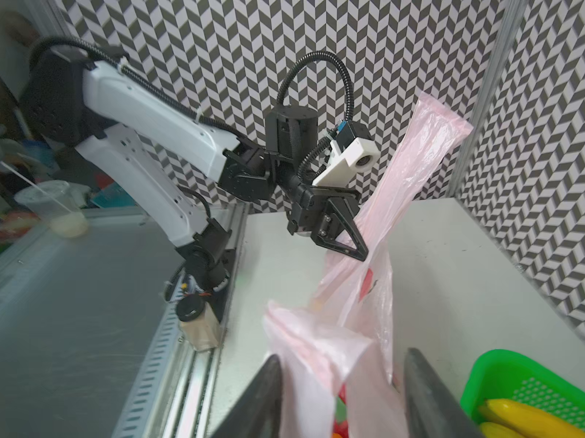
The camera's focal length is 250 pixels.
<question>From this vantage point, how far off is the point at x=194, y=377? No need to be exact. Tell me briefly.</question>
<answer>The point at x=194, y=377 sits 458 millimetres from the camera.</answer>
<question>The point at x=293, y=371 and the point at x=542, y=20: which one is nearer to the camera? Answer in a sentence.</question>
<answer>Between the point at x=293, y=371 and the point at x=542, y=20, the one that comes first in depth is the point at x=293, y=371.</answer>
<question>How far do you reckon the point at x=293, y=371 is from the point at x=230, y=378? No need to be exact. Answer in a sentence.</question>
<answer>The straight-line distance between the point at x=293, y=371 and the point at x=230, y=378 is 438 millimetres.</answer>
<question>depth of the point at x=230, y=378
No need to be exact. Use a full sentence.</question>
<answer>The distance from the camera to the point at x=230, y=378 comes out to 447 millimetres.</answer>
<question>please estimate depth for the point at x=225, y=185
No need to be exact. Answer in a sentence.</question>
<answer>Relative to the camera, the point at x=225, y=185 sits at a depth of 378 millimetres.</answer>
